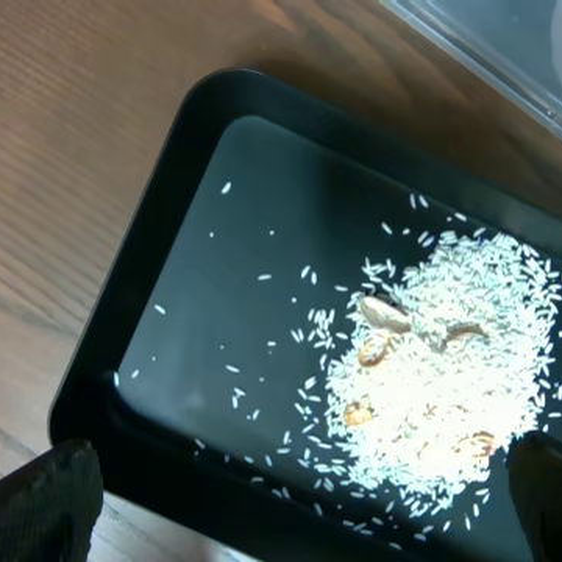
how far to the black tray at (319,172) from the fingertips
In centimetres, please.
17.0 cm

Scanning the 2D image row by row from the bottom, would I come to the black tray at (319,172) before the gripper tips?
no

